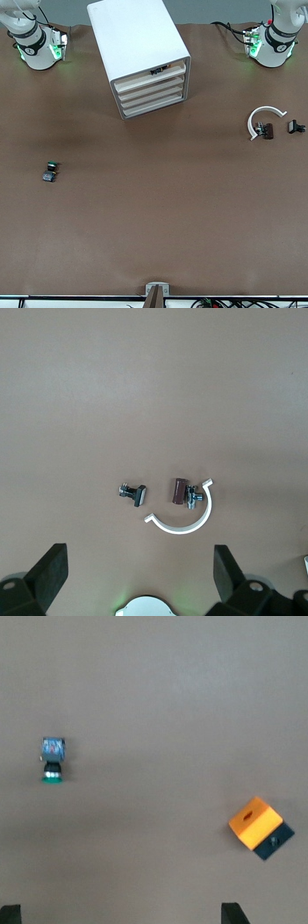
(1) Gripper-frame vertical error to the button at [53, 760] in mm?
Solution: Up by 55 mm
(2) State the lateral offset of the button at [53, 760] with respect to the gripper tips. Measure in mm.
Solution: Left by 140 mm
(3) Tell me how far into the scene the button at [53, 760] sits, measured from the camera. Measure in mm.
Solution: 576 mm
